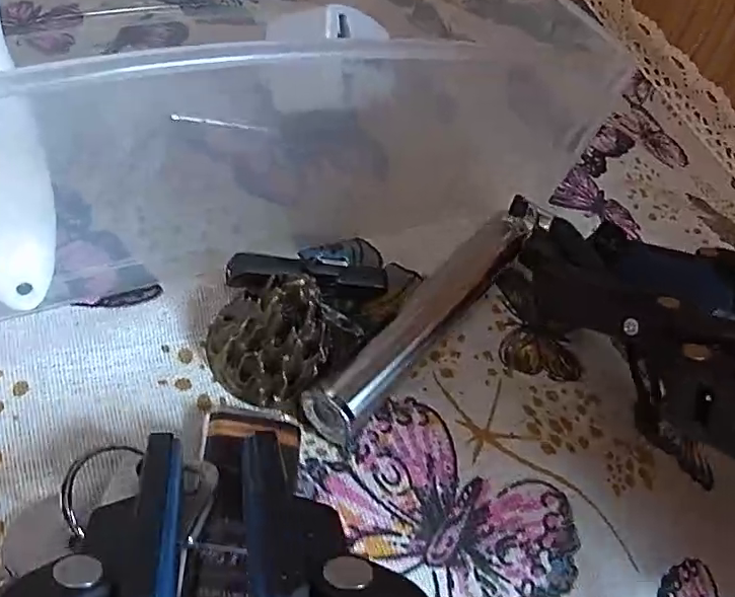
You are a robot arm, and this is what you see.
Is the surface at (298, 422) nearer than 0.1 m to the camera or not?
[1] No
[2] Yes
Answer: [1] No
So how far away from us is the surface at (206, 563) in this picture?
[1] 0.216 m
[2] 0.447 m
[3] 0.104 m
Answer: [3] 0.104 m
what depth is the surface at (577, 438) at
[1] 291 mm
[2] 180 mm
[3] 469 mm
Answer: [2] 180 mm
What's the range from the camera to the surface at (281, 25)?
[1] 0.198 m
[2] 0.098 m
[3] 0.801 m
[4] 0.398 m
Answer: [1] 0.198 m
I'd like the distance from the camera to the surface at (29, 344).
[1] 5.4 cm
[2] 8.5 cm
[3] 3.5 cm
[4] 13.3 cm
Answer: [4] 13.3 cm
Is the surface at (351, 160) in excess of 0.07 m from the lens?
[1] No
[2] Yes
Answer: [2] Yes
